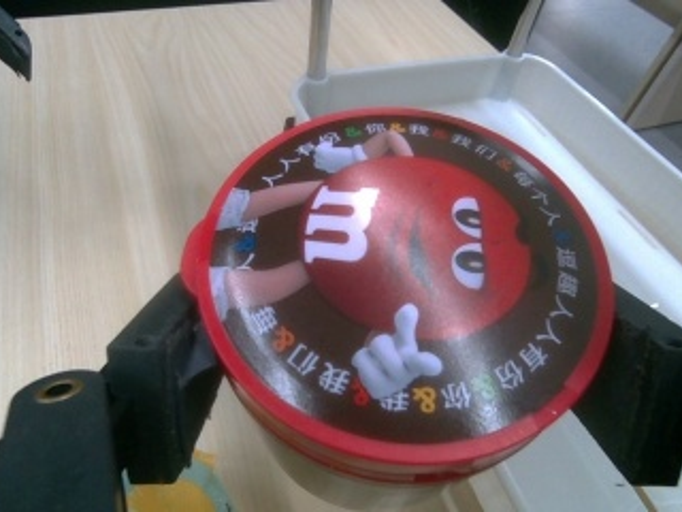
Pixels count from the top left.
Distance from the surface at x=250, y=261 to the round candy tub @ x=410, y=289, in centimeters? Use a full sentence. From the round candy tub @ x=410, y=289 to the surface at x=250, y=261 it is 2.6 centimeters.
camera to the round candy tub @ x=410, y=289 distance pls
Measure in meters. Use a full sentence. Measured from the camera, the round candy tub @ x=410, y=289 is 0.074 meters away.
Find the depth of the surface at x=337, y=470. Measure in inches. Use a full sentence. In camera coordinates, the surface at x=337, y=470 has a depth of 2.7 inches.
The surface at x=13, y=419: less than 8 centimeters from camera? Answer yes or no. Yes.
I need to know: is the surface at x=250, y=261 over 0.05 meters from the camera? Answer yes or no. Yes.
